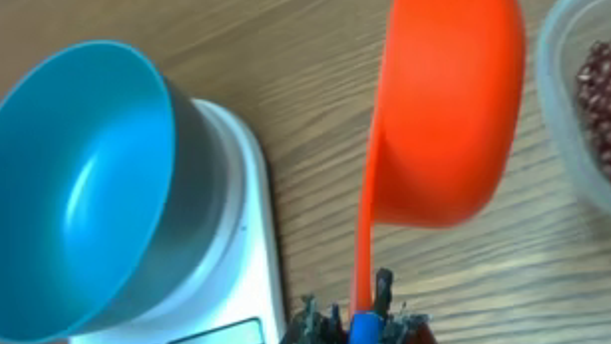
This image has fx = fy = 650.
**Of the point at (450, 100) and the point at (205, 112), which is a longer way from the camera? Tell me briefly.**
The point at (205, 112) is the farther one.

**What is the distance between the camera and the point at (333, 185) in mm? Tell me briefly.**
Maybe 396 mm.

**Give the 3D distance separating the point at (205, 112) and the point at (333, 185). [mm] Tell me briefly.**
95 mm or so.

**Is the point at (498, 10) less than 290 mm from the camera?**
Yes.

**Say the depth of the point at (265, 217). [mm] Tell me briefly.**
Maybe 395 mm.

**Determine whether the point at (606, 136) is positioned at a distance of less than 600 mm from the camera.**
Yes.

